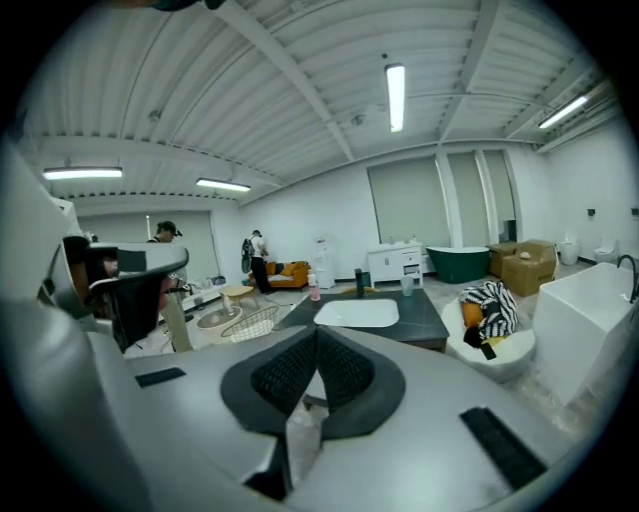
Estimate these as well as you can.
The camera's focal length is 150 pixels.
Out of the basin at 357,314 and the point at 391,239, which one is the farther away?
the point at 391,239
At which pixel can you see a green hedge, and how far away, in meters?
not in the image
